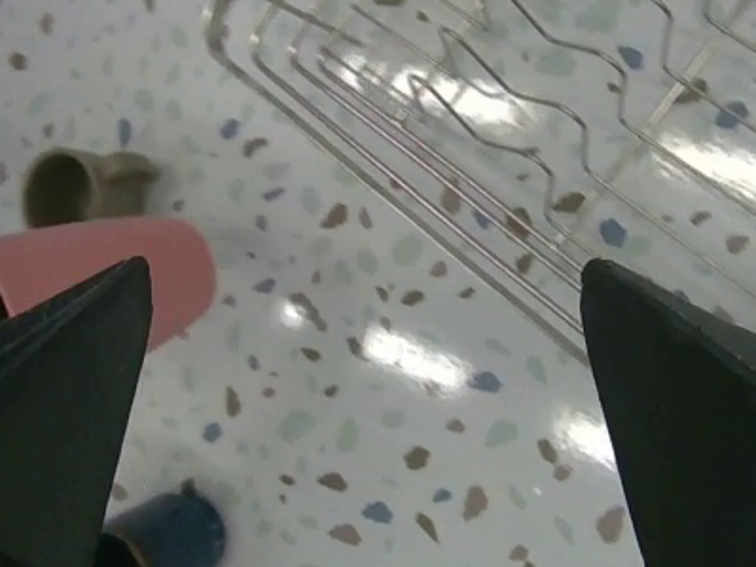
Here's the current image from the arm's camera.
Q1. the pink cup at (29,266) less than 0.41 m from the end effector fingertips
Options: No | Yes
A1. Yes

Q2. Is the rack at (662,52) right of the gripper or left of it?
Options: right | left
A2. right

Q3. L/R offset to the grey-beige cup at (72,184) from the tips?
Options: left: 0.204 m | right: 0.204 m
A3. left: 0.204 m

Q4. How far is it, along the gripper's heading, from the fingertips to the rack?
Options: 1.031 m | 0.213 m | 2.266 m | 0.469 m
A4. 0.213 m

